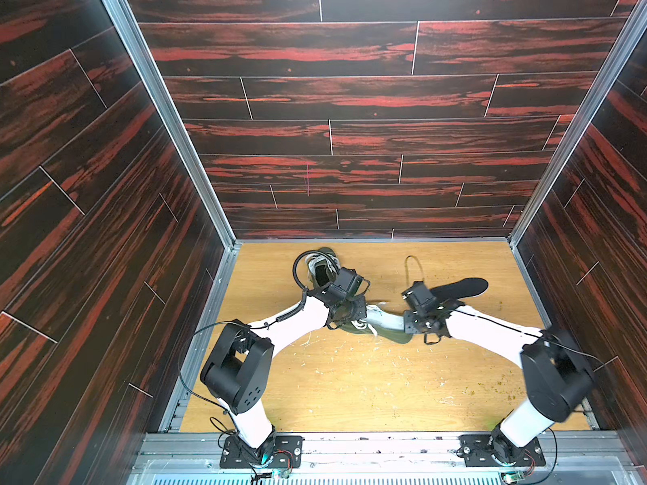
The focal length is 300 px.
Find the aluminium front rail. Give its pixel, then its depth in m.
(169, 457), 0.743 m
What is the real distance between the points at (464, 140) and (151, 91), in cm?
89.4
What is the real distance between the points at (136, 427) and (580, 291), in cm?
127.2
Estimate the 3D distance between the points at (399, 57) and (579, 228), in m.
0.709
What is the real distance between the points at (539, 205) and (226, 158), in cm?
111.3
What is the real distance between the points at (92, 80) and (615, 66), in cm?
122.0
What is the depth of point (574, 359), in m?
0.474
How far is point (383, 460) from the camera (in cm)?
74.1
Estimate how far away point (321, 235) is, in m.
1.251
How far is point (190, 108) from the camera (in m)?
0.839
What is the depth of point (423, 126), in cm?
88.4
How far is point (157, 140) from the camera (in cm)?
82.8
